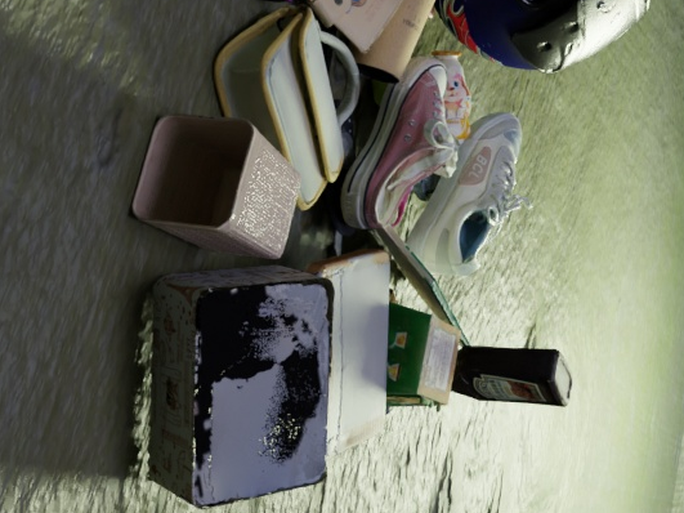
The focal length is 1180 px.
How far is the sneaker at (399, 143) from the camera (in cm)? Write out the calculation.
Opposite edges: (454, 57), (370, 230)
Actual size across the line of sight ≈ 19.8 cm
Size in the image = √((454 − 370)² + (230 − 57)²) = 192 px
Depth = focal length × actual size ÷ size in the image = 1180 × 19.8 ÷ 192 = 121.7 cm
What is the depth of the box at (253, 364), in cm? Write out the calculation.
Opposite edges: (268, 265), (268, 494)
Actual size across the line of sight ≈ 19.5 cm
Size in the image = 494 − 265 = 229 px
Depth = focal length × actual size ÷ size in the image = 1180 × 19.5 ÷ 229 = 100.5 cm
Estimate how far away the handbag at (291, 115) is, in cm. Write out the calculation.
Opposite edges: (228, 41), (339, 176)
Actual size across the line of sight ≈ 16.0 cm
Size in the image = √((339 − 228)² + (176 − 41)²) = 175 px
Depth = focal length × actual size ÷ size in the image = 1180 × 16.0 ÷ 175 = 107.9 cm
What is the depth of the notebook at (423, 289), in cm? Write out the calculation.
Opposite edges: (376, 226), (468, 341)
Actual size across the line of sight ≈ 15.7 cm
Size in the image = √((468 − 376)² + (341 − 226)²) = 147 px
Depth = focal length × actual size ÷ size in the image = 1180 × 15.7 ÷ 147 = 126.0 cm
